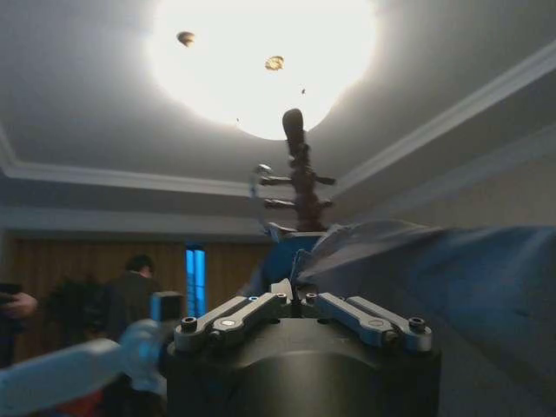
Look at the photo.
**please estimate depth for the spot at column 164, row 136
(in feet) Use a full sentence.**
The camera sees the spot at column 164, row 136 at a depth of 9.5 ft.

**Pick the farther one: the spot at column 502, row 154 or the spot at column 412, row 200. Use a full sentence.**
Of the spot at column 502, row 154 and the spot at column 412, row 200, the one sitting further away is the spot at column 412, row 200.

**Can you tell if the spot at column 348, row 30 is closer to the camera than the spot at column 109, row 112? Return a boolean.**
true

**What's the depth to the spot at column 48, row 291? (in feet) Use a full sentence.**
From where the picture was taken, the spot at column 48, row 291 is about 13.2 ft away.

